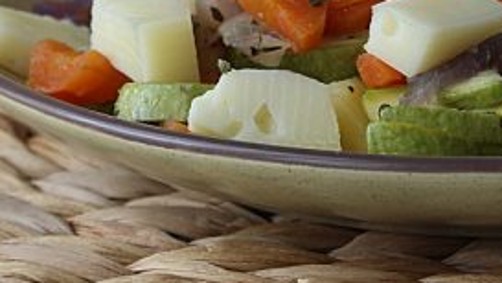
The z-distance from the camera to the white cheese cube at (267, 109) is 50.2 cm.
